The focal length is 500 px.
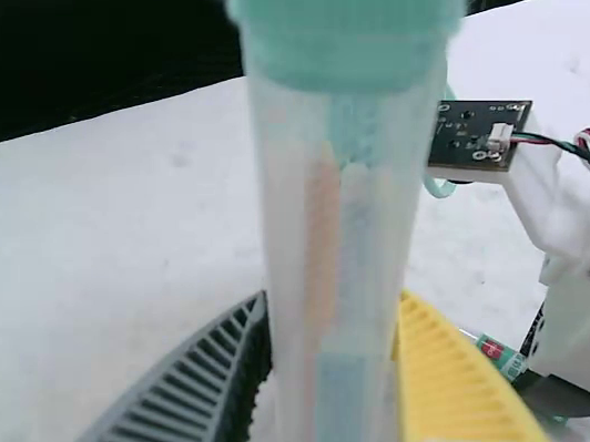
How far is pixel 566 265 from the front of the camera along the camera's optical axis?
0.161 metres

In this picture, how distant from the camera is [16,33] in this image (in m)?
0.528

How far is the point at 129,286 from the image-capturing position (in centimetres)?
29.7

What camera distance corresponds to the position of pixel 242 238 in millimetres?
320

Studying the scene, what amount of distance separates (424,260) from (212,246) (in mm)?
130

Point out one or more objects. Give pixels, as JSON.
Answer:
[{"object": "pouch", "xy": [331, 213]}]

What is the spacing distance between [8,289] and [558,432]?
0.981 feet

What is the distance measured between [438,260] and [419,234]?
0.93 inches

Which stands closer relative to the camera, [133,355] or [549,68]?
[133,355]

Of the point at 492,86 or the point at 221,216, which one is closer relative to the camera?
the point at 221,216

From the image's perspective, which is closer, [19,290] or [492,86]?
[19,290]

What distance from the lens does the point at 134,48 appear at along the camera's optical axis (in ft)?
1.961

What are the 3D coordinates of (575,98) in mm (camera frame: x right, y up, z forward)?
(230, 101, 407)

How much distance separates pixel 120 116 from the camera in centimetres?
43.0

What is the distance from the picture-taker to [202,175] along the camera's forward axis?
14.52 inches

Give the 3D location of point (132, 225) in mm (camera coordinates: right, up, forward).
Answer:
(-108, -3, 335)

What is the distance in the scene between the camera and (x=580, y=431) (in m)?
0.218

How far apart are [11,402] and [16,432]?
17 millimetres
